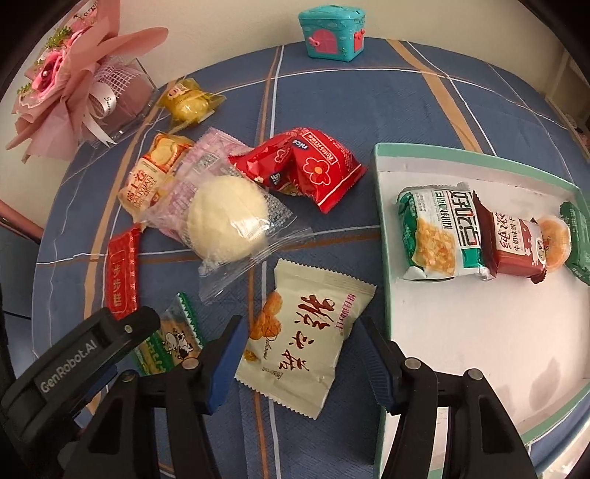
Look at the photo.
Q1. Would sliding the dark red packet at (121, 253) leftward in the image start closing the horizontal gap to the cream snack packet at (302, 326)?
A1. no

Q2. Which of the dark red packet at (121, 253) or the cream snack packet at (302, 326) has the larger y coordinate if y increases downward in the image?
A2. the cream snack packet

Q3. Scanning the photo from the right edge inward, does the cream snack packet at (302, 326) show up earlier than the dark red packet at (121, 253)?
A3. yes

